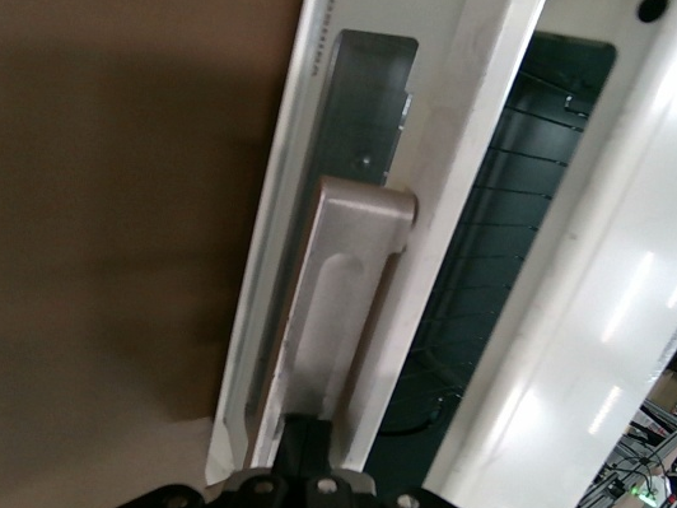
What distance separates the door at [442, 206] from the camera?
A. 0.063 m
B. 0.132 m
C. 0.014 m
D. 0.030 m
B

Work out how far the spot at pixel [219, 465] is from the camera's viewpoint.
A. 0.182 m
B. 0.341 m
B

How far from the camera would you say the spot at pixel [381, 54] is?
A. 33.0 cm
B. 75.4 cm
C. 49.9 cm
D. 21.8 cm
D

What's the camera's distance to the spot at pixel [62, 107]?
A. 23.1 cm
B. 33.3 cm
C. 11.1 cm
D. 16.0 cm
A

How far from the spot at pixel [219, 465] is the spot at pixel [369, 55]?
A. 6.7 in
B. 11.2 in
B

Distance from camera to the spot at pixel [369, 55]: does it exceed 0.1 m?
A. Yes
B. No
A

